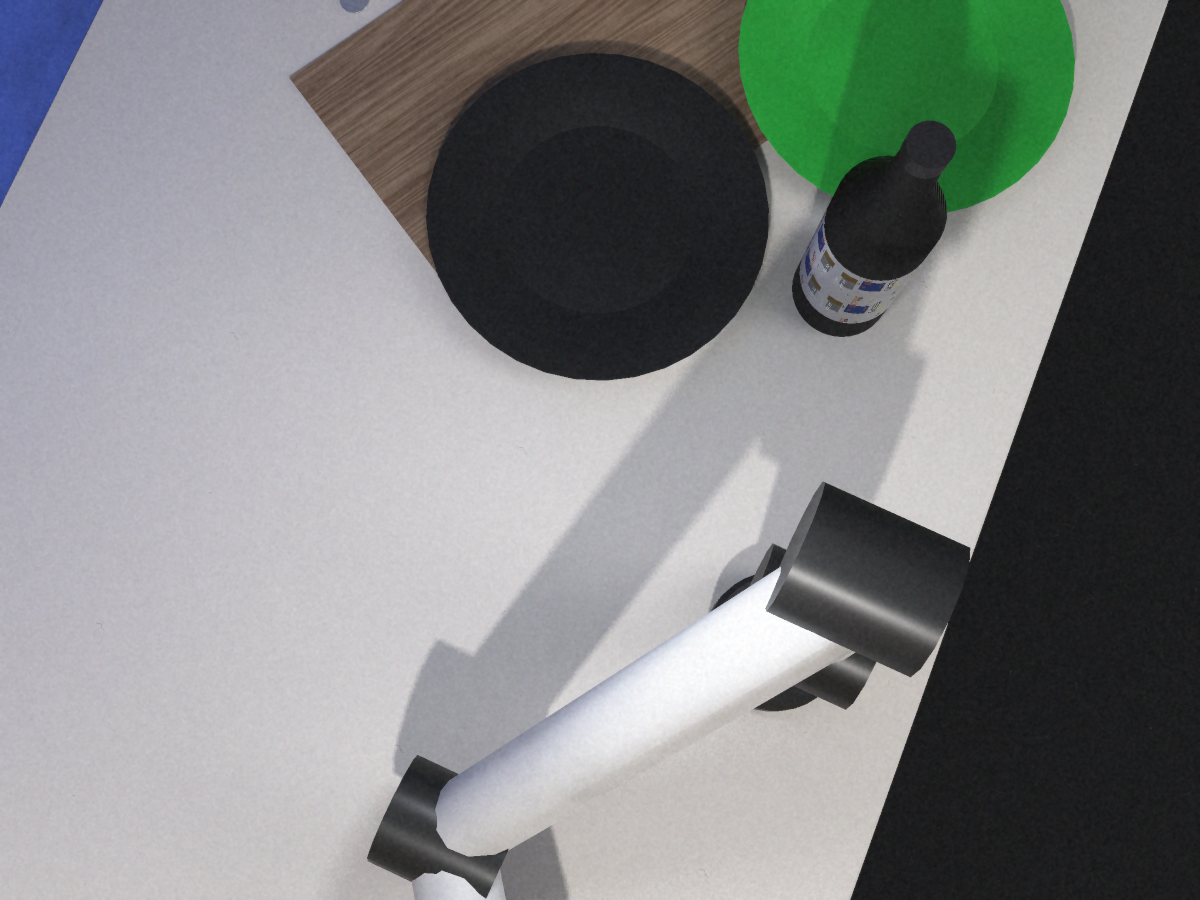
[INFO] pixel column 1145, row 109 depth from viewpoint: 2.21 metres
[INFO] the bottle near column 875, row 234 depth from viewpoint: 1.00 metres
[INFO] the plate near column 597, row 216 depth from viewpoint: 1.21 metres
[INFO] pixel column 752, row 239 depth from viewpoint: 1.20 metres
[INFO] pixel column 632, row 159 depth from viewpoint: 1.22 metres
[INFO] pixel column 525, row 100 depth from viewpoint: 1.21 metres
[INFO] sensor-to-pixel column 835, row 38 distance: 1.24 metres
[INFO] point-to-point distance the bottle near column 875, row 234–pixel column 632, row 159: 0.28 metres
